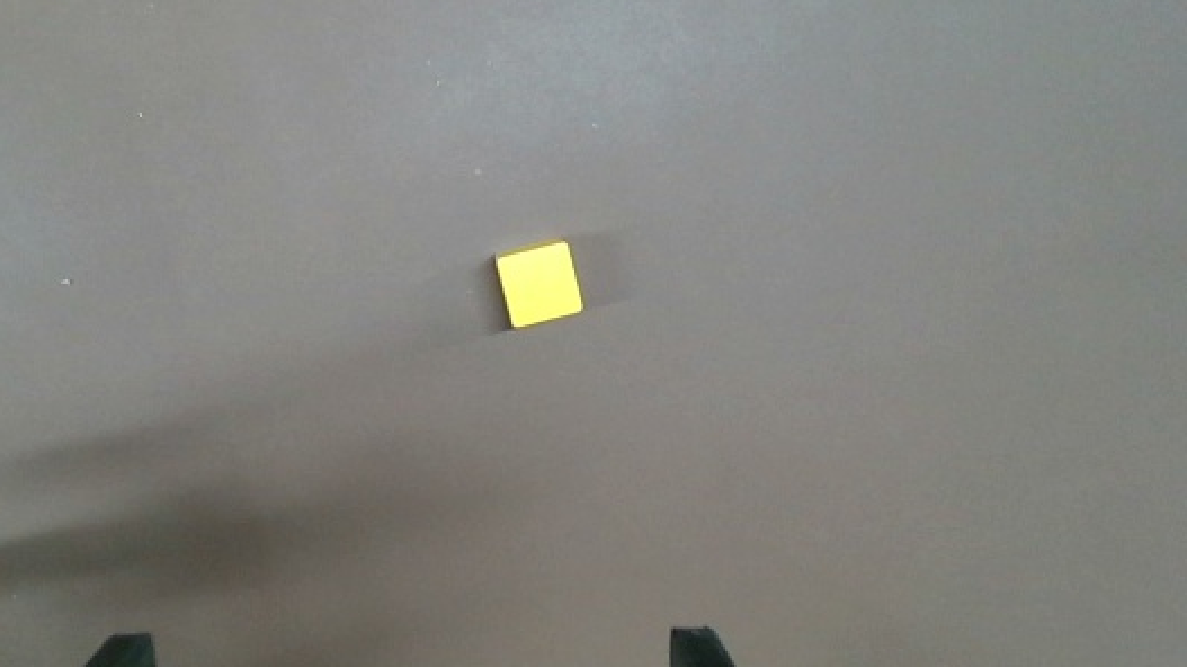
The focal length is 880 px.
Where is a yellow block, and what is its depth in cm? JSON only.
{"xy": [539, 273], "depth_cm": 60.6}
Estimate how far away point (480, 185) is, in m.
0.636
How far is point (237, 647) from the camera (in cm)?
69.6
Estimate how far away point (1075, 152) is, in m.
0.630
